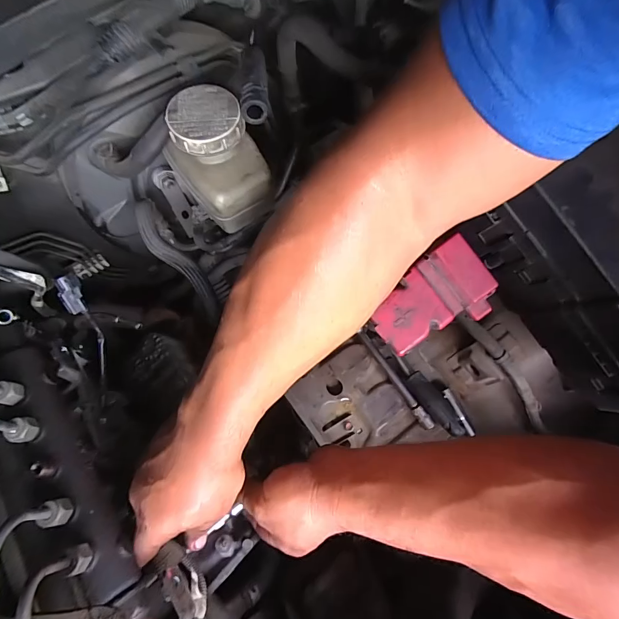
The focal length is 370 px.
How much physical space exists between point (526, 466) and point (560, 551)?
0.156ft

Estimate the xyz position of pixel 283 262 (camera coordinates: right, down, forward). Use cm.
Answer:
(-1.6, -2.8, 22.4)

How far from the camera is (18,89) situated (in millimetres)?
299

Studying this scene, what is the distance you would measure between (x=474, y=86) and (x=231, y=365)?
8.27 inches

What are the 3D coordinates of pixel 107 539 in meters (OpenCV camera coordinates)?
(-0.147, 0.168, 0.272)

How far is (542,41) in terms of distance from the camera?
0.14 metres

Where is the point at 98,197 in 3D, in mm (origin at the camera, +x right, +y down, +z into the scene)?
(-211, -112, 371)

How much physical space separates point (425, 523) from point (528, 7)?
0.29m

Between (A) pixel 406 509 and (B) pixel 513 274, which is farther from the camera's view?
(B) pixel 513 274

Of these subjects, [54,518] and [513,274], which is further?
[513,274]

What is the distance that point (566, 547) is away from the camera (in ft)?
0.70

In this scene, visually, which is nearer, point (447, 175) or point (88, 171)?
point (447, 175)

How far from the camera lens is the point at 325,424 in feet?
1.53

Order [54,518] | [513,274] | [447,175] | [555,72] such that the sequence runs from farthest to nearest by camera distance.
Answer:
[513,274], [54,518], [447,175], [555,72]

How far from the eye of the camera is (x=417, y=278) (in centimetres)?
28.9

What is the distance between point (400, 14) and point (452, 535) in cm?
42.4

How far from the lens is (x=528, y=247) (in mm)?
308

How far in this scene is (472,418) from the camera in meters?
0.47

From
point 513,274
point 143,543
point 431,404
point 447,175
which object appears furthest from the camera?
point 431,404

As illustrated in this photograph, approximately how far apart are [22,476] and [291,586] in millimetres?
325

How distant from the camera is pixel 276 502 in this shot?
30.4 centimetres

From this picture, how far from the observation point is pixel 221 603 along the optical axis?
0.40 meters

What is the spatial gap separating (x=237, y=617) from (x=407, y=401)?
302mm
